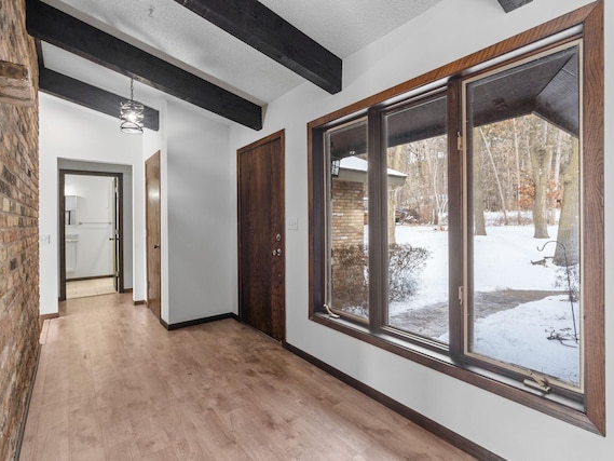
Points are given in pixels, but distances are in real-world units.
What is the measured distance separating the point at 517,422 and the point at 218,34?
3.04 m

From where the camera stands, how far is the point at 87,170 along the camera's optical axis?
527cm

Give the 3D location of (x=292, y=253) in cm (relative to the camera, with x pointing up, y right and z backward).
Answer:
(-22, -13, -322)

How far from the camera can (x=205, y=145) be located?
13.7 ft

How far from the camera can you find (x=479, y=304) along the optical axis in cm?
188

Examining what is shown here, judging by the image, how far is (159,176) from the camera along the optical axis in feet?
13.9

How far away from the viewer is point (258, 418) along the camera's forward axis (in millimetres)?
2168

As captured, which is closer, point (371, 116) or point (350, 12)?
point (350, 12)

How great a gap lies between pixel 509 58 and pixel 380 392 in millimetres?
2120

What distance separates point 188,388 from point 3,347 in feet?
4.42

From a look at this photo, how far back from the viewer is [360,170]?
265cm

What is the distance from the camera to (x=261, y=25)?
6.97 ft

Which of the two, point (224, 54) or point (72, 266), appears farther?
point (72, 266)

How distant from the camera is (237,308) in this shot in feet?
14.0

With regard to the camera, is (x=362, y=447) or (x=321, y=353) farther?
(x=321, y=353)

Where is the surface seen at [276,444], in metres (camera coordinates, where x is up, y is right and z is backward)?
(-1.22, -0.17, -1.92)

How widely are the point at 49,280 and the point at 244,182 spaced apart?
9.56ft

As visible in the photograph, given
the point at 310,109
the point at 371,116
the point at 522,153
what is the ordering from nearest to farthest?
the point at 522,153 → the point at 371,116 → the point at 310,109

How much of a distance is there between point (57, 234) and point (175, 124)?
232cm

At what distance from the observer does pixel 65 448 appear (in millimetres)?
1889

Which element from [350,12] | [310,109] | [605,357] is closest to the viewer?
[605,357]

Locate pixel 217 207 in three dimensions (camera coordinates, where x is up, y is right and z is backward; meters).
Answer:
(0.29, -1.14, -4.29)

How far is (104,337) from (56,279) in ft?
4.79
